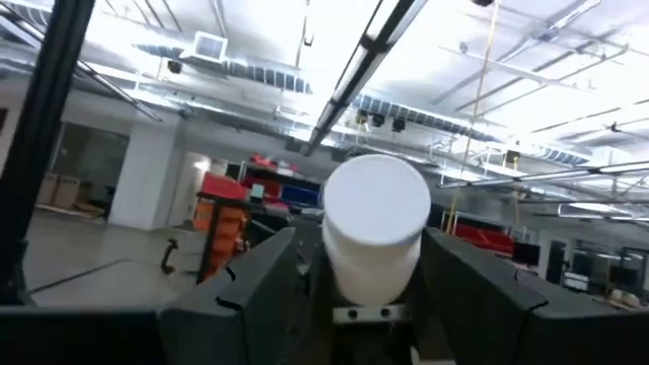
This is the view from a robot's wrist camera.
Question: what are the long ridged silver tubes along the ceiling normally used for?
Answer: they're air ducts, normally used to move air around a building.

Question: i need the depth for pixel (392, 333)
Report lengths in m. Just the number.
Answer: 0.20

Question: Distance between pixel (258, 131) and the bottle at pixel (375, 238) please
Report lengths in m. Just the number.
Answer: 5.68

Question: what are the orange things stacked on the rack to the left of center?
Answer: they look like orange plastic storage bins.

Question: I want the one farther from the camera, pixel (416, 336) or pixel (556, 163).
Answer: pixel (556, 163)

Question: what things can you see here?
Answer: there's a white cylindrical object held in a dark gripper, with orange bins, a shelf with red and blue things on it, ceiling ducts and metal beams behind.

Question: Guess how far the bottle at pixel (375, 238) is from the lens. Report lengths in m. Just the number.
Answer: 0.10

